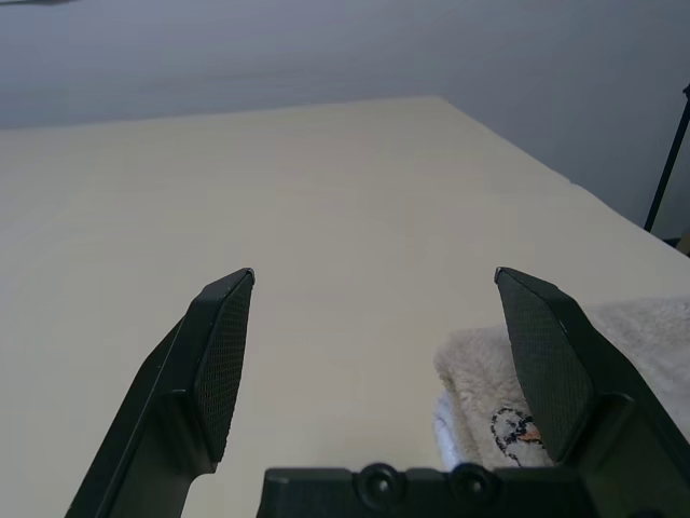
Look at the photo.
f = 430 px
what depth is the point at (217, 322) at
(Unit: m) 0.095 m
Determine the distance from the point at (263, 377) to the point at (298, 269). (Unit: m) 0.114 m
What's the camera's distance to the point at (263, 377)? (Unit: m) 0.269 m
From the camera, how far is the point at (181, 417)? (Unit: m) 0.080 m
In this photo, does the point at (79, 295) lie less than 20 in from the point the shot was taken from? yes
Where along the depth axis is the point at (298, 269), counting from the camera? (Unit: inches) 14.2 in
